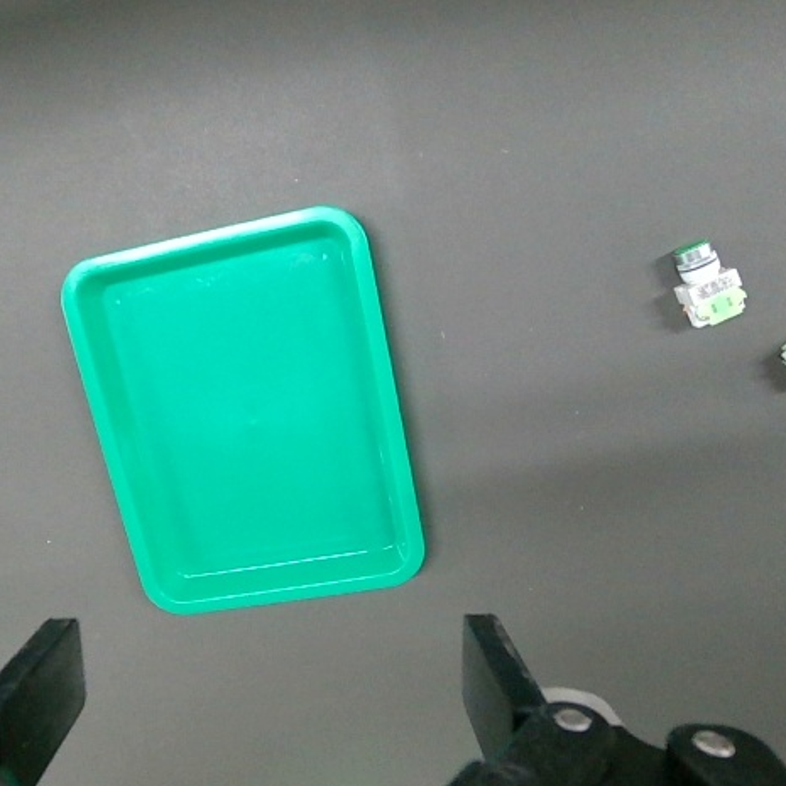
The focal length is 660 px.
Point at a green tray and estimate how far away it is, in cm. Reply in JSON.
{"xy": [244, 416], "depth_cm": 58.8}
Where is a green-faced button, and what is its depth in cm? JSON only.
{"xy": [705, 293], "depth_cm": 50.7}
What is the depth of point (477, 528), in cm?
58.8
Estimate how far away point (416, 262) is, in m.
0.542
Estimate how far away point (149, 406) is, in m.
0.596
